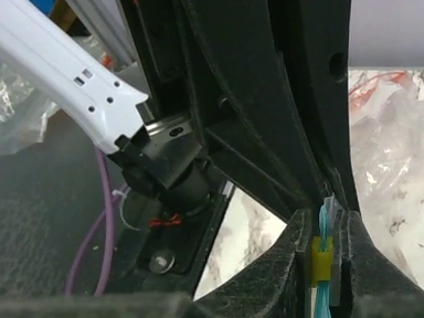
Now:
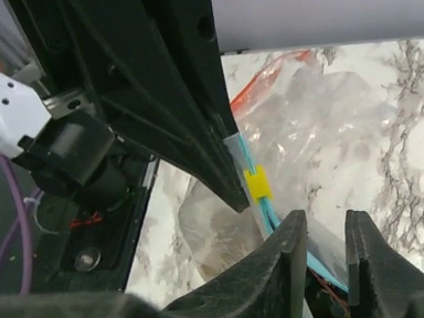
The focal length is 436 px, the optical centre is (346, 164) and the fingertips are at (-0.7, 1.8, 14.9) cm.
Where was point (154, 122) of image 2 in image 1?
[258, 165]
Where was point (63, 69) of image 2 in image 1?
[171, 94]
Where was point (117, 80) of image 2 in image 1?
[226, 113]
